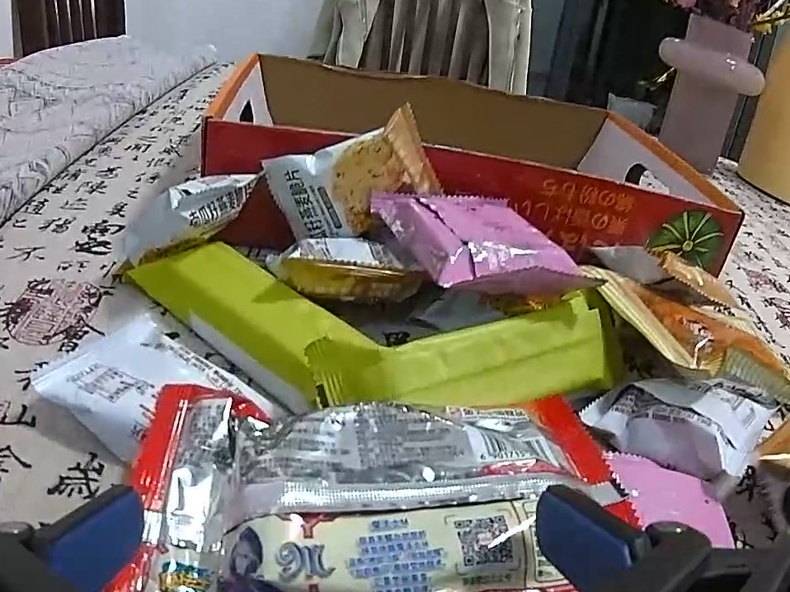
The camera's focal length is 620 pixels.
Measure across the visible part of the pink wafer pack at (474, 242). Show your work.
Real span ~ 7.6 cm
Endpoints: (390, 238), (562, 247)
Span in pixels = sqrt((562 - 390)**2 + (247 - 238)**2) = 172 px
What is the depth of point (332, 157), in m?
0.281
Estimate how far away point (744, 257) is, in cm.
45.5
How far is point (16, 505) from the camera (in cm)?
17.5
